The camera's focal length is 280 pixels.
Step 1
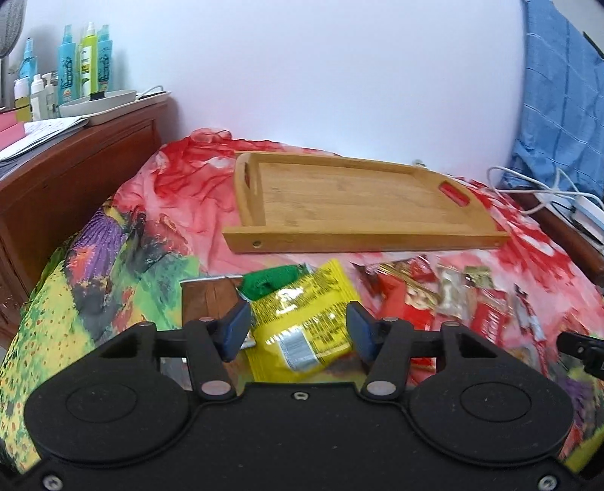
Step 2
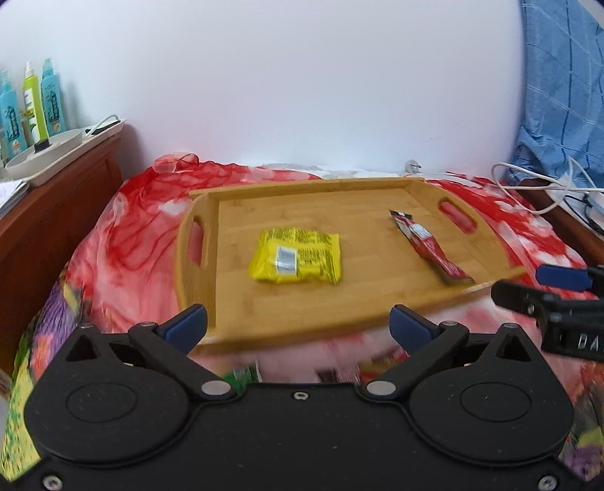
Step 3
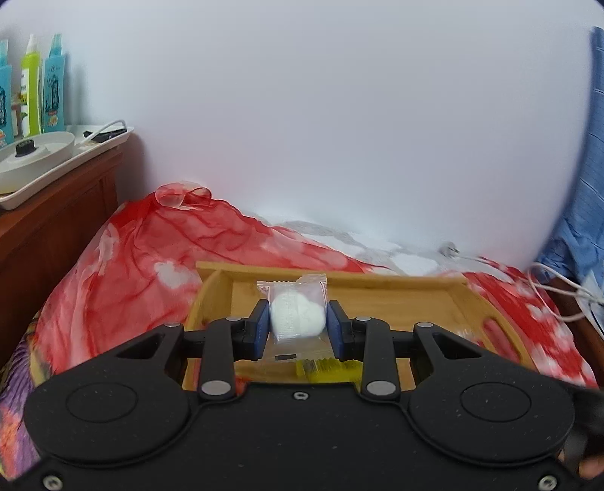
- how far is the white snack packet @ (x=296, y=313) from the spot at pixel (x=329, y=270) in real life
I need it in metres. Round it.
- Estimated: 0.20 metres.
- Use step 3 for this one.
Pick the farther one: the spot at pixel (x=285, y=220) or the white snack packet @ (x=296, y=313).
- The farther one is the spot at pixel (x=285, y=220).
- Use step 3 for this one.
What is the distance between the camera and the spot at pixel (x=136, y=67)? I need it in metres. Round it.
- Close to 0.37 metres.
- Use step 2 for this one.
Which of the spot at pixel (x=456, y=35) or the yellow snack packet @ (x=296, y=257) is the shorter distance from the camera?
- The yellow snack packet @ (x=296, y=257), it seems.
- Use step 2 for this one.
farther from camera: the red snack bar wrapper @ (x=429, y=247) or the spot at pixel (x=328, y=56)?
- The spot at pixel (x=328, y=56).
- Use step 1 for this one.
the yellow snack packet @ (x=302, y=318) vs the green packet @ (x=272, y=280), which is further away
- The more distant is the green packet.
